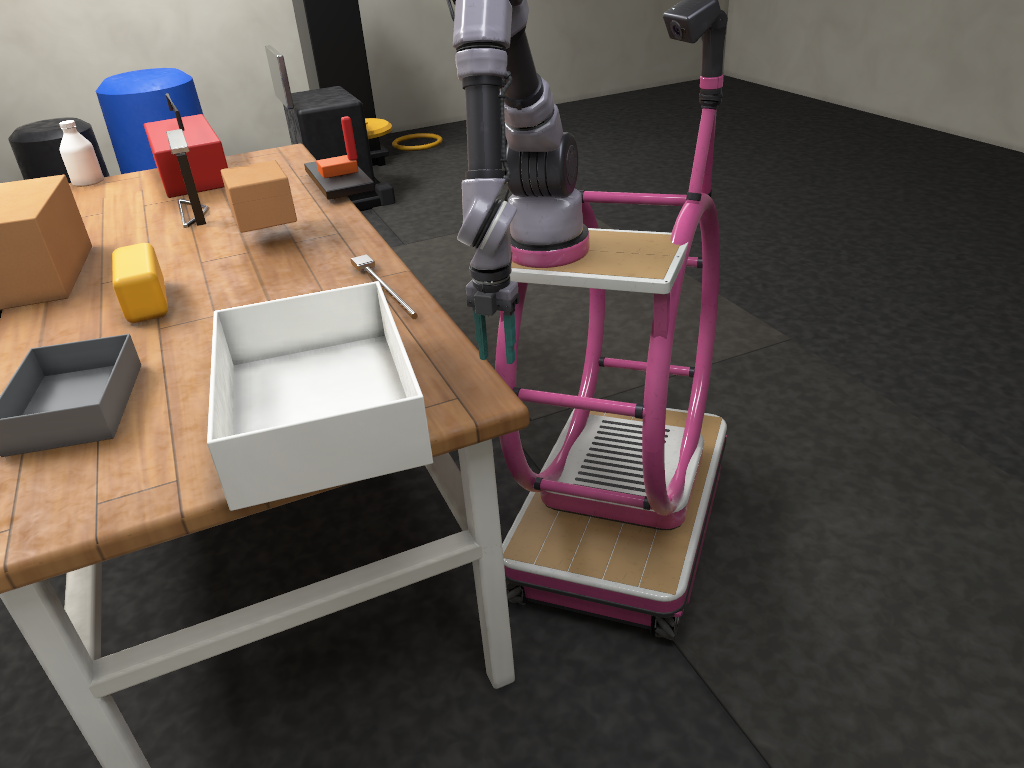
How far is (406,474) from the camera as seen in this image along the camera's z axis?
2679 mm

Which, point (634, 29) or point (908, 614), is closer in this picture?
point (908, 614)

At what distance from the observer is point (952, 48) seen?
5341mm

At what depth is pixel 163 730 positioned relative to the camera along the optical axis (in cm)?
190.2

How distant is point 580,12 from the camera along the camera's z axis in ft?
21.981

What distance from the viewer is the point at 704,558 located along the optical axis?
2245mm

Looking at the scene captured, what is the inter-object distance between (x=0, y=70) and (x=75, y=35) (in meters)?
0.541

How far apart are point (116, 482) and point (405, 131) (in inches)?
223.15

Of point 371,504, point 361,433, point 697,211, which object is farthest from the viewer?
point 371,504

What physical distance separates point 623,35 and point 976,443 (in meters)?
5.484

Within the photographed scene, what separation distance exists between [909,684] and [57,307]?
229.7 cm

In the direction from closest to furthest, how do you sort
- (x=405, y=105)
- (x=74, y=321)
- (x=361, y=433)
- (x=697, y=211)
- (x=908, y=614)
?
(x=361, y=433) → (x=697, y=211) → (x=74, y=321) → (x=908, y=614) → (x=405, y=105)

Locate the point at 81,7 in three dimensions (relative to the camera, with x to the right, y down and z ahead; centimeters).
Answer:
(-291.2, -254.7, 527.6)

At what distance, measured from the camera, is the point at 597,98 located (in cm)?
708.5

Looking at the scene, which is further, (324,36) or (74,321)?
(324,36)

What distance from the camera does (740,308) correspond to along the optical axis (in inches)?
137.98

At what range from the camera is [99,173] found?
2877mm

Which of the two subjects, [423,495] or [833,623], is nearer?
[833,623]

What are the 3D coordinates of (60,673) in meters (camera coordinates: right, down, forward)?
(-0.805, 0.516, 1.391)

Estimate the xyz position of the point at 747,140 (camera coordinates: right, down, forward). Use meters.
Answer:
(1.721, -1.780, 5.700)

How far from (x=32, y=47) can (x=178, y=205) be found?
3.834 metres

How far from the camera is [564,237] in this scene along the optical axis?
1.603 metres

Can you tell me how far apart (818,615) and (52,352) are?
1.939 meters
